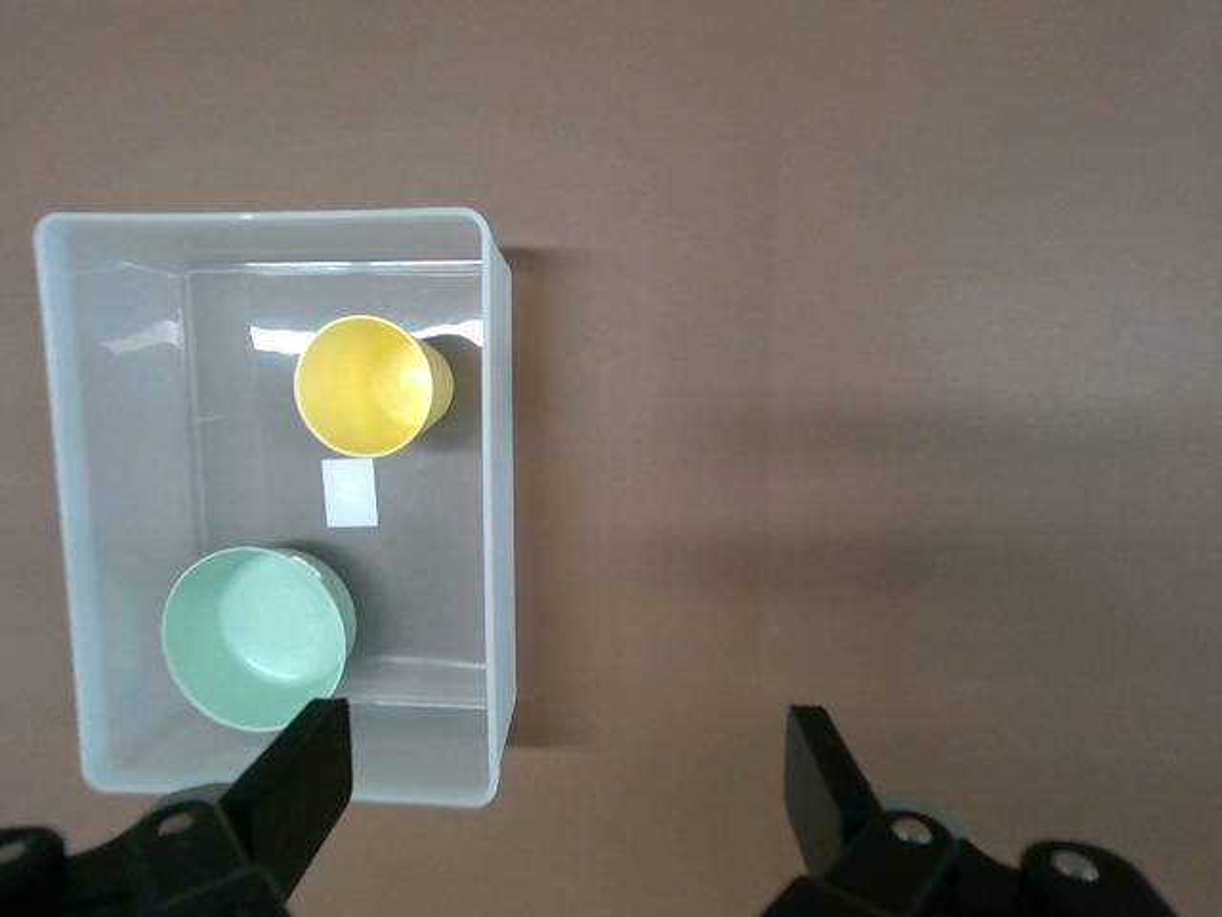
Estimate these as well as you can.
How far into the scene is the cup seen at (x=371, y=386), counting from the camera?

18.8 in.

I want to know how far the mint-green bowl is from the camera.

19.9 in.

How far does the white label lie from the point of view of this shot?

19.5 in.

